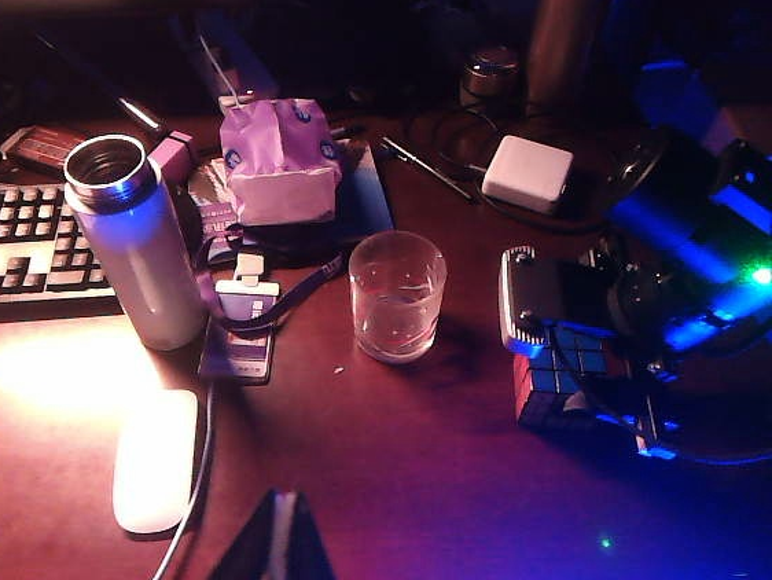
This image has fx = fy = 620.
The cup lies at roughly fifty-three centimetres from the camera.
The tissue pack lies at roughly fifty-nine centimetres from the camera.
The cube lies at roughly forty-five centimetres from the camera.
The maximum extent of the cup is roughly twelve centimetres.
